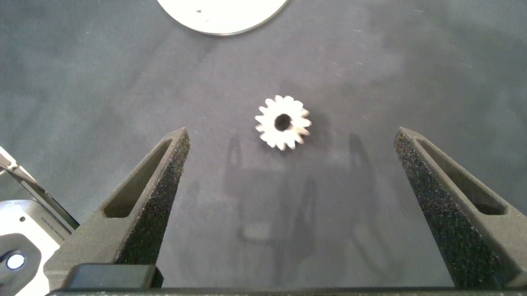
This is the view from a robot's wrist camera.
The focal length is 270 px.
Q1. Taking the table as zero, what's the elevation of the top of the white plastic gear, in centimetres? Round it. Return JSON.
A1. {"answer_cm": 2}

